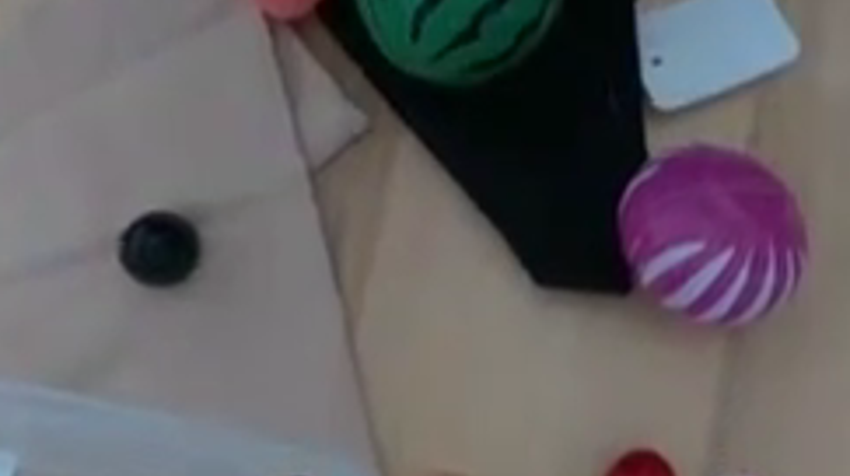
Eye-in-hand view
> In which direction, left or right, would the small black ball seen at 159,246 travel across the frame if it were taken away from the middle?
left
> Is the small black ball seen at 159,246 the wrong answer to 'which is more to the right in this image, the small black ball seen at 159,246 or the magenta striped ball seen at 715,236?'
yes
